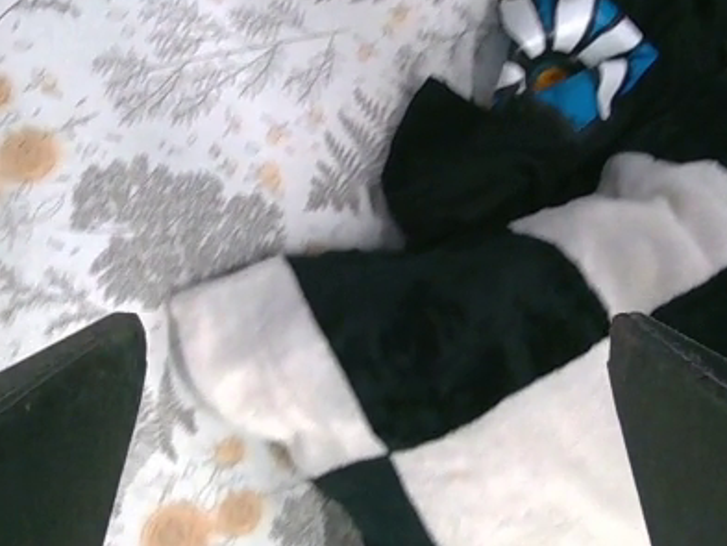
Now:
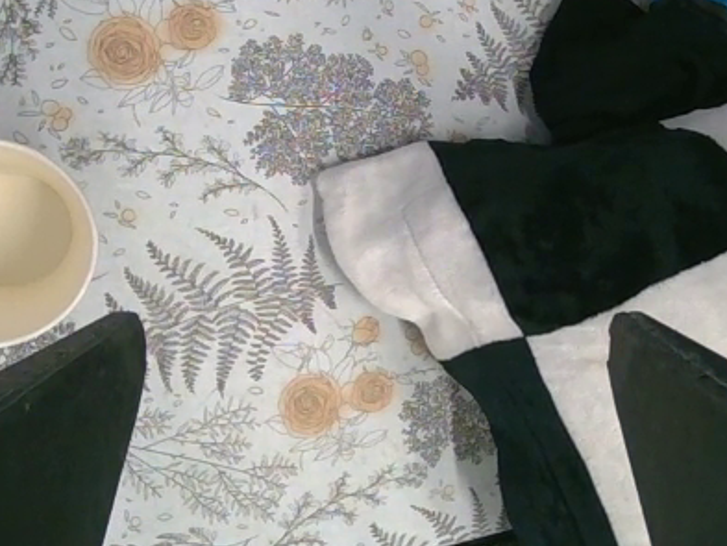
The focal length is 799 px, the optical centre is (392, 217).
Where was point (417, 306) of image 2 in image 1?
[280, 426]
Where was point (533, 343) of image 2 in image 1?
[397, 461]
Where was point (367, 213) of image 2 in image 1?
[224, 335]
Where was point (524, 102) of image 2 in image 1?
[377, 207]
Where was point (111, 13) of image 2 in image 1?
out of view
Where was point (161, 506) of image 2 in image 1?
out of view
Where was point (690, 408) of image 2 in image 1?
on the gripper
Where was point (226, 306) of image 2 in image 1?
hidden
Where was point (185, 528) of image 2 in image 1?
out of view
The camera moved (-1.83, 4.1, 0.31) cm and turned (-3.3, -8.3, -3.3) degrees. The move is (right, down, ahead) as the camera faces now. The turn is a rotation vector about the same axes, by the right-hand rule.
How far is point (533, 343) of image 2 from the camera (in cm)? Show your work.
In image 1: (397, 461)
Lens distortion: small
Without the rotation = (397, 461) rotated by (3.3, 8.3, 3.3) degrees = (500, 417)
Disparity in y = 417 − 343 = 74 px
Pixels from centre = 417 − 217 = 200 px
Depth = (focal length × move down − pixels from centre × move ahead) / disparity = (799 × 4.1 − 200 × 0.31) / 74 = (3275.9 − 62) / 74 = 3213.9 / 74 = 43.4 cm
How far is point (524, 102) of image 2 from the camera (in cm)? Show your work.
In image 1: (377, 207)
Lens distortion: small
Without the rotation = (377, 207) rotated by (3.3, 8.3, 3.3) degrees = (495, 163)
Disparity in y = 163 − 102 = 61 px
Pixels from centre = 163 − 217 = -54 px
Depth = (focal length × move down − pixels from centre × move ahead) / disparity = (799 × 4.1 − (-54) × 0.31) / 61 = (3275.9 − (-16.74)) / 61 = 3292.64 / 61 = 54.0 cm
